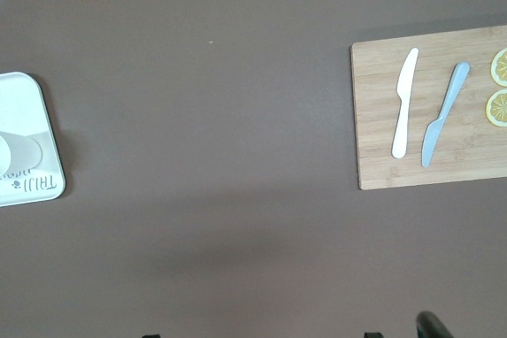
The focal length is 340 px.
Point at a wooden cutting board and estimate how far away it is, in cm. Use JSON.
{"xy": [474, 149], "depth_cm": 57.0}
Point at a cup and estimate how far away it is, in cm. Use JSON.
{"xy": [20, 150], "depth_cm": 55.4}
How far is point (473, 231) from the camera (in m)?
0.61
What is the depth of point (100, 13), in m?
0.56
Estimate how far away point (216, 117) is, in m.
0.58
